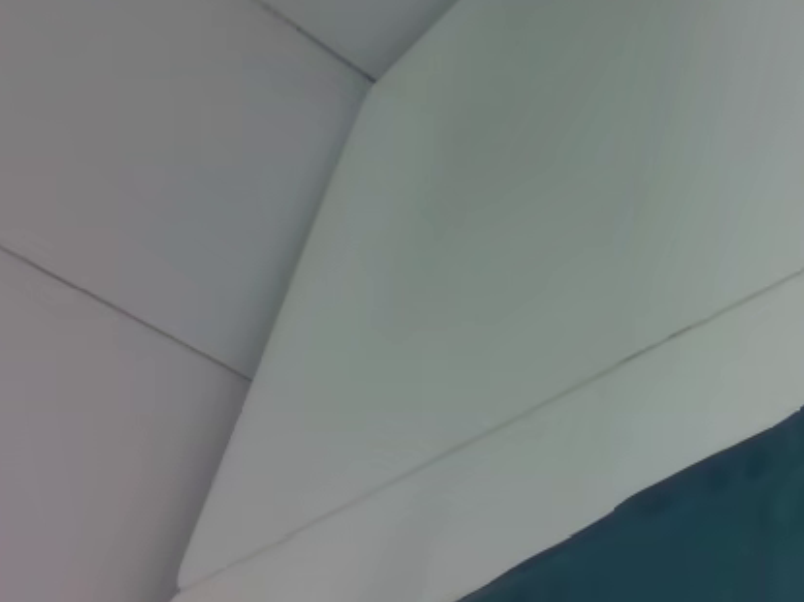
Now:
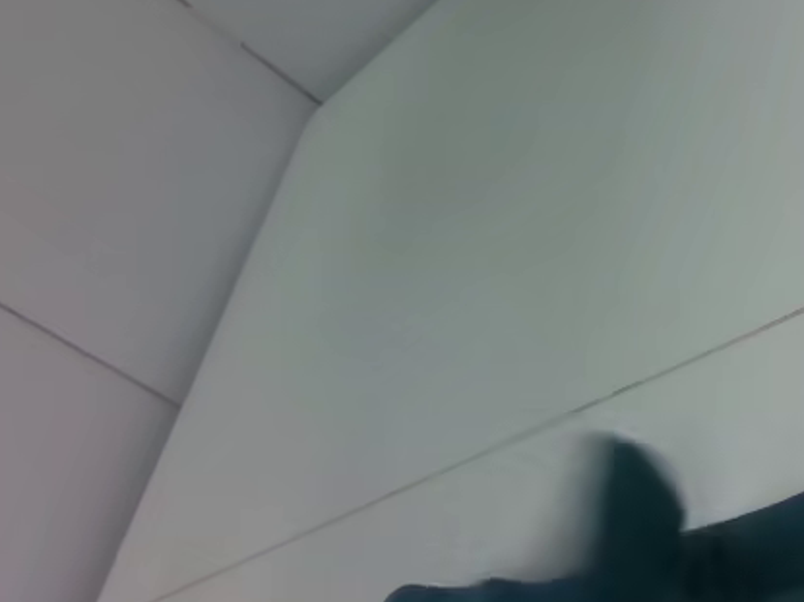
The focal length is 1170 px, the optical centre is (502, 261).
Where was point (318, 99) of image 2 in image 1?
[373, 77]
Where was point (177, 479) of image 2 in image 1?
[250, 448]
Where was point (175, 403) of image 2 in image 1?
[247, 378]
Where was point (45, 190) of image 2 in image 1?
[113, 175]
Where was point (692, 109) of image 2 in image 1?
[736, 60]
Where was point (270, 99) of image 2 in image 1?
[324, 79]
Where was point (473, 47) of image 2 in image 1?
[521, 16]
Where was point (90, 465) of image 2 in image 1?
[167, 438]
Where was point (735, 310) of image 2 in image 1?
[782, 252]
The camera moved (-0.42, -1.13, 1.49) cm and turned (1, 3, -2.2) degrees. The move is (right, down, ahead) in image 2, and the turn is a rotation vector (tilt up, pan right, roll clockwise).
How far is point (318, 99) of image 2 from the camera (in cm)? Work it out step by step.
Same point in image 1: (373, 77)
Lens distortion: small
Corrected for the turn = (373, 77) rotated by (-1, -3, 2.2) degrees = (318, 91)
Shift in y = 91 - 99 = -8 px, too small to triangulate
Depth ≈ 127.2 cm
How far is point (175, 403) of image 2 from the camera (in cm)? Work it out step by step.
Same point in image 1: (247, 378)
Lens distortion: small
Corrected for the turn = (247, 378) rotated by (-1, -3, 2.2) degrees = (177, 389)
Shift in y = 389 - 403 = -14 px
Pixels from centre = 389 - 261 = 128 px
Depth = (focal length × move down - pixels from centre × move ahead) / shift = (1170 × (-1.13) - 128 × 1.49) / (-14) = (-1322.1 - 190.72) / (-14) = -1512.82 / (-14) = 108.1 cm
